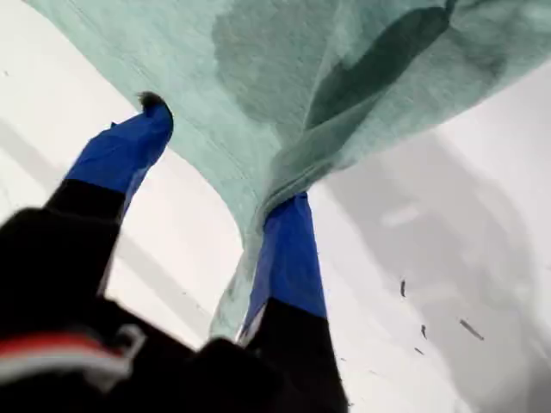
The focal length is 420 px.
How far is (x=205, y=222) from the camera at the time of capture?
0.910 ft

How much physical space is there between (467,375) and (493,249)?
91 mm

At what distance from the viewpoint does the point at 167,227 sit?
0.30 m

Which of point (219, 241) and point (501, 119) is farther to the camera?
point (219, 241)

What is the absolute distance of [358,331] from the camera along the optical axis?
0.888 feet

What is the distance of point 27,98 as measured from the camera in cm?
28.9

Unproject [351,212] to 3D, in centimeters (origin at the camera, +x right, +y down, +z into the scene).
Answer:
(4.3, 0.3, 22.8)

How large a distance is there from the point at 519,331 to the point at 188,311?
225 millimetres

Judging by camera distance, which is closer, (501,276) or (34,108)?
(501,276)

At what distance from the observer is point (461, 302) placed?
22.8cm

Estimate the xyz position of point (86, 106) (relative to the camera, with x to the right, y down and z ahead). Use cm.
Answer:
(-11.8, -6.4, 27.0)

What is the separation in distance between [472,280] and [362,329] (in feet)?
0.26

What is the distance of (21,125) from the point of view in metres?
0.31

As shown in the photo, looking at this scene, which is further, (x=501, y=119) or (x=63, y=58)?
(x=63, y=58)

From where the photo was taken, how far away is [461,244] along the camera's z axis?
0.21m

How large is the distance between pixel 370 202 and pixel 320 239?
41 millimetres

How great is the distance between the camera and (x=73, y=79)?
0.864 ft

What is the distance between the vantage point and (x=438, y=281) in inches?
8.97

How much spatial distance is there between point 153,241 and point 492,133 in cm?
22.9

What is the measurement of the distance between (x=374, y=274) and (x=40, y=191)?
0.872 ft

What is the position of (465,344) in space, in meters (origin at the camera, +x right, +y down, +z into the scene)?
(0.109, 0.078, 0.241)
